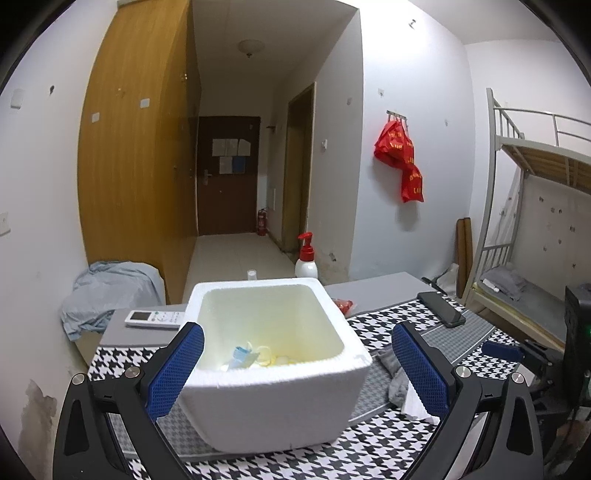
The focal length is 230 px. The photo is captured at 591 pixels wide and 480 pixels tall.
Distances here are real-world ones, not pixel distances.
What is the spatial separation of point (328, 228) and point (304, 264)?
1472 millimetres

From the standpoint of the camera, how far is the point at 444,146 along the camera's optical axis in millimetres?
1549

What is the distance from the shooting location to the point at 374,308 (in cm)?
54.4

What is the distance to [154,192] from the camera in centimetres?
110.4

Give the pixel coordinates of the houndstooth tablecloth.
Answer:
[388,454]

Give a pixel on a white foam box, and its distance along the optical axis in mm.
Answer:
(273, 399), 160 mm

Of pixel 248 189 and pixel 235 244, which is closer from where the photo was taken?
pixel 235 244

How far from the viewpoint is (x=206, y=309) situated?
10.48 inches

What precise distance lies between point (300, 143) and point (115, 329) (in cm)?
277.6

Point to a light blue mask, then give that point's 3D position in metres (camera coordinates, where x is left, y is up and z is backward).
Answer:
(242, 357), at (0.069, -0.127, -0.261)

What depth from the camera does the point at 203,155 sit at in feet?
10.632

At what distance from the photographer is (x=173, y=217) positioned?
66.93 inches

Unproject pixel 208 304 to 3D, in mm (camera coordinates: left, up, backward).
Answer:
(115, -62, -277)

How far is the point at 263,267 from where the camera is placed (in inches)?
102.90

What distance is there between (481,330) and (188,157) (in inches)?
122.75

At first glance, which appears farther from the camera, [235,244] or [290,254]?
[235,244]

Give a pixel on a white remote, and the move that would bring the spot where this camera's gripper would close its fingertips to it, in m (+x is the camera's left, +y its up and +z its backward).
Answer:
(153,319), offset (0.313, -0.103, -0.282)

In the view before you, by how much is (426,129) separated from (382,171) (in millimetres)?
645

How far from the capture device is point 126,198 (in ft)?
3.415

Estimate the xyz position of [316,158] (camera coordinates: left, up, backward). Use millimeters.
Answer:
(-179, 903, -1946)

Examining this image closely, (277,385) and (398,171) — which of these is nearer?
(277,385)
